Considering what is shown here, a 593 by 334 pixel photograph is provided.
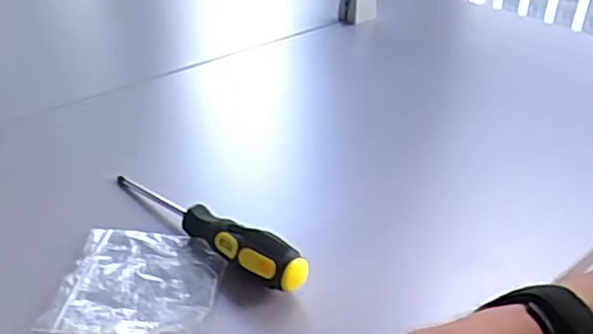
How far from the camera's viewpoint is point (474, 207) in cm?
111.2

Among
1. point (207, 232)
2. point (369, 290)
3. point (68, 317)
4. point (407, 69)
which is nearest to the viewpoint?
point (68, 317)

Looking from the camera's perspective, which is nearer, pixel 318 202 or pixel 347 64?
pixel 347 64

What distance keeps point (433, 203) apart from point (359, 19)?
0.370 m

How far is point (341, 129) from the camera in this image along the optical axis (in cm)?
93.2

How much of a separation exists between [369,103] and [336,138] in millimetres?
68

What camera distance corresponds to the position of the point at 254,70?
80.5 cm

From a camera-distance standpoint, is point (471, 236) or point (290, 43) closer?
point (290, 43)

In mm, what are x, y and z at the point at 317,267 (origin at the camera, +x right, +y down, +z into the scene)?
(34, 163, 1022)

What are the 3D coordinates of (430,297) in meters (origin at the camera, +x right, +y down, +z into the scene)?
(0.235, 0.229, 1.105)

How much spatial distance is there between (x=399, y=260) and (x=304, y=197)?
0.717 feet

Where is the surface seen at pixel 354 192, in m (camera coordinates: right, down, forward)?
(0.092, 0.041, 1.004)

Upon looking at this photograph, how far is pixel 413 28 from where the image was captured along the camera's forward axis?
0.933m

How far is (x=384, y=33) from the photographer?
0.897m

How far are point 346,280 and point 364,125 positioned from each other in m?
0.268

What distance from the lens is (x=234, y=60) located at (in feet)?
2.571

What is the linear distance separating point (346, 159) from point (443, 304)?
345 mm

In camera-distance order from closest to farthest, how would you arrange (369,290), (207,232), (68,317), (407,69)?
1. (68,317)
2. (207,232)
3. (407,69)
4. (369,290)

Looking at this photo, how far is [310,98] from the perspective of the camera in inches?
34.55

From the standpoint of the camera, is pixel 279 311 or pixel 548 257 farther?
pixel 548 257

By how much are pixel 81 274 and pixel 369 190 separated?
0.655 metres

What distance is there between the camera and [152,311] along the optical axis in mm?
397

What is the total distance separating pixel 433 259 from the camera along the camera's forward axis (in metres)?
1.099
